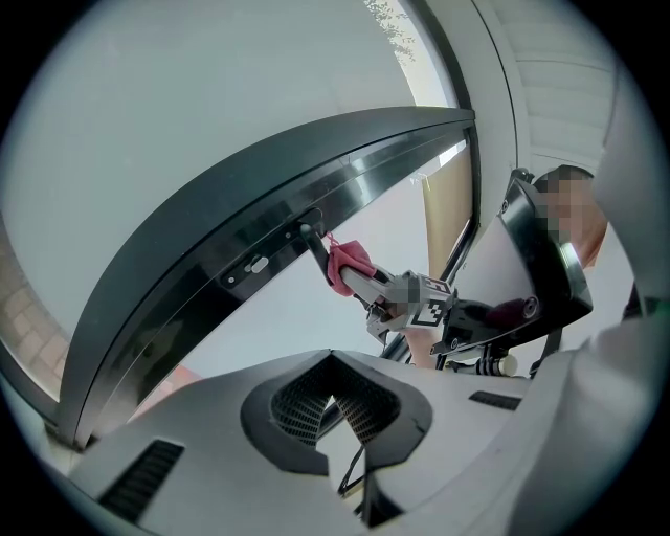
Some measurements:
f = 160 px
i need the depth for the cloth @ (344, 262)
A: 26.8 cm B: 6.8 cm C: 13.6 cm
A
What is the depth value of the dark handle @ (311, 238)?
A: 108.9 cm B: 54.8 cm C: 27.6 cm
C
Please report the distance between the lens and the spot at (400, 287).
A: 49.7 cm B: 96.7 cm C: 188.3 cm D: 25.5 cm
D
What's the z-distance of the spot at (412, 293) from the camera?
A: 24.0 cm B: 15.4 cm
A
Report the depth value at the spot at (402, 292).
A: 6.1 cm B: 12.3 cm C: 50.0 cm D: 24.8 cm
D
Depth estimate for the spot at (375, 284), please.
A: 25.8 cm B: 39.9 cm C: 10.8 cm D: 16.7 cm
A
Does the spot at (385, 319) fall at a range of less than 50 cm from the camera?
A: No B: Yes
B
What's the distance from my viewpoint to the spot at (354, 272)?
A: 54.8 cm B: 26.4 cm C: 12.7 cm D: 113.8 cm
B
